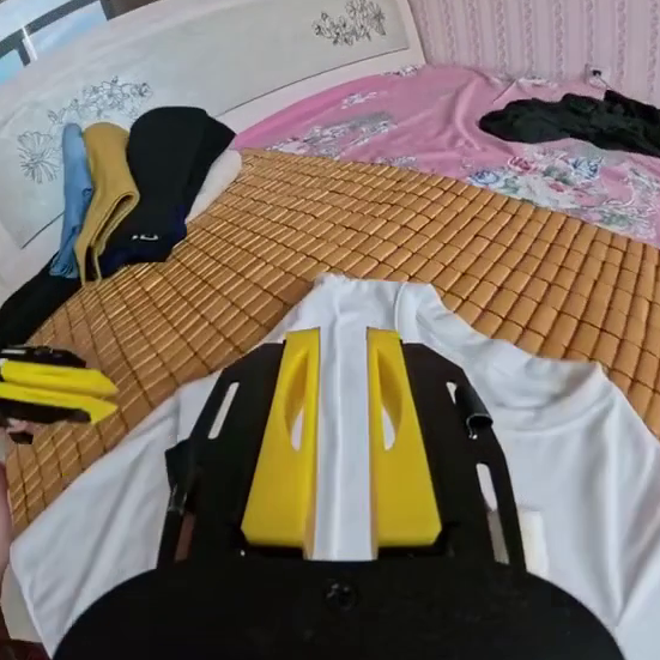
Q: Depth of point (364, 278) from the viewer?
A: Roughly 416 mm from the viewpoint.
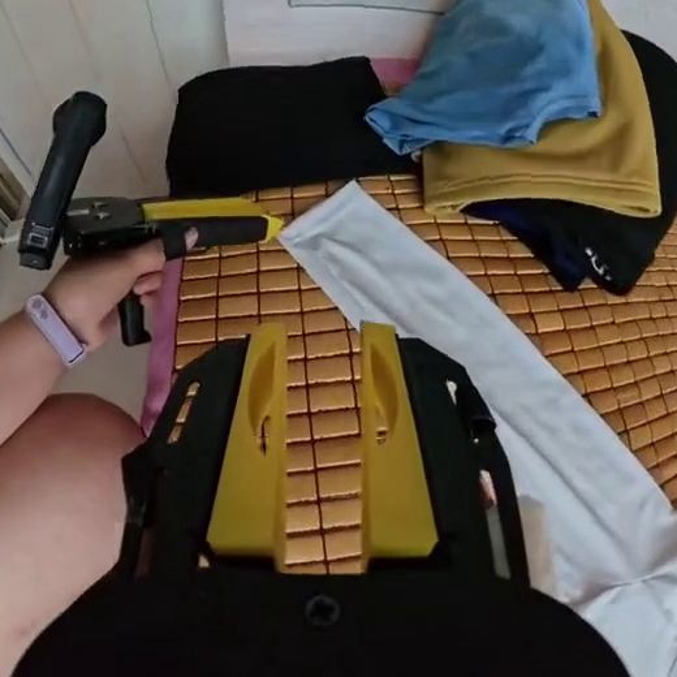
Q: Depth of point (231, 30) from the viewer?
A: Roughly 453 mm from the viewpoint.
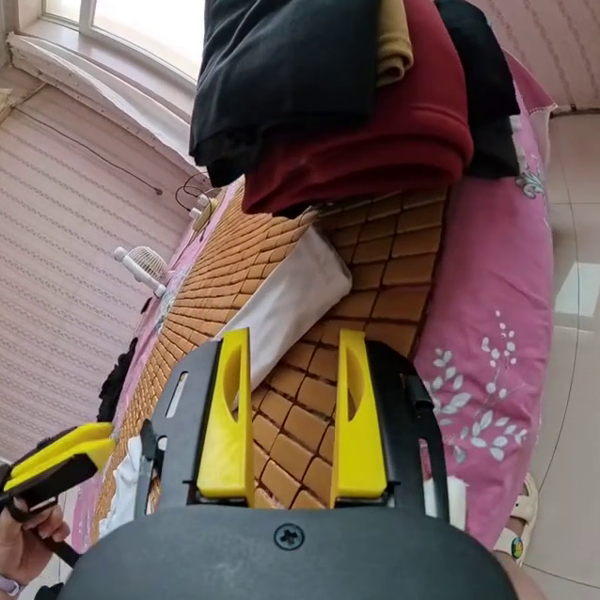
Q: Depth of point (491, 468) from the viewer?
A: Roughly 86 mm from the viewpoint.
